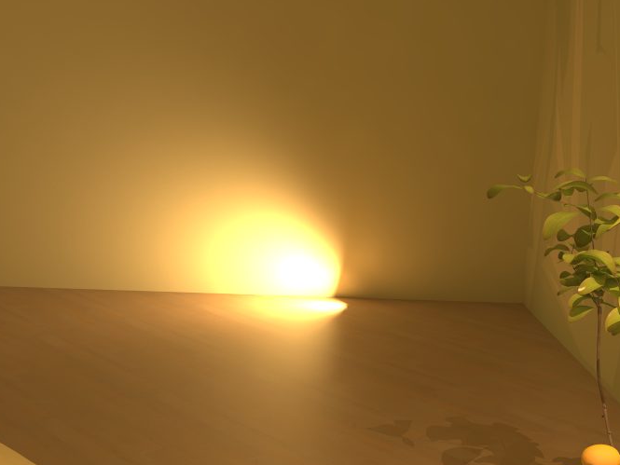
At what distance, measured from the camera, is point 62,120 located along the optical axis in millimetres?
3843

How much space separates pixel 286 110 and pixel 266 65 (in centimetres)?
22

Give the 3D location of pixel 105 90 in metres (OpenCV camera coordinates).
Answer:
(-0.95, -0.66, 3.82)

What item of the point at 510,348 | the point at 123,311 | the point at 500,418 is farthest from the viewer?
the point at 123,311

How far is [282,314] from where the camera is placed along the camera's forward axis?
12.0ft

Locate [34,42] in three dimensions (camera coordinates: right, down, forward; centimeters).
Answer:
(-128, -88, 378)

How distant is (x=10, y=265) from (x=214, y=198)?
107 centimetres

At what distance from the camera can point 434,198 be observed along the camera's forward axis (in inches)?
154

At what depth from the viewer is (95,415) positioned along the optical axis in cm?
245

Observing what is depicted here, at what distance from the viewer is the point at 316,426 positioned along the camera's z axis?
8.02 feet

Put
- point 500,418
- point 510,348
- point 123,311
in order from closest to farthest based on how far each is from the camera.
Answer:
point 500,418 → point 510,348 → point 123,311

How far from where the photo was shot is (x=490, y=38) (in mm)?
3782

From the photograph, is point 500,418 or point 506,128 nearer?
point 500,418

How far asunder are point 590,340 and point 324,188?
1.40m

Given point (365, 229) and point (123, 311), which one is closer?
point (123, 311)

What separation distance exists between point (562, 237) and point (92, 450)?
4.42 feet

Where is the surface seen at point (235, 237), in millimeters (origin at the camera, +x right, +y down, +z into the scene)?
(-357, 22, 3937)

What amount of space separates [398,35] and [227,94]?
81cm

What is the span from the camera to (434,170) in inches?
153

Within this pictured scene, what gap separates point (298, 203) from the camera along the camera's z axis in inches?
154

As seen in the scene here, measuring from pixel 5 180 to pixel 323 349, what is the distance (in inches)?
71.6

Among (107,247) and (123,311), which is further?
(107,247)

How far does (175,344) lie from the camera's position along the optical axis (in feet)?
10.4
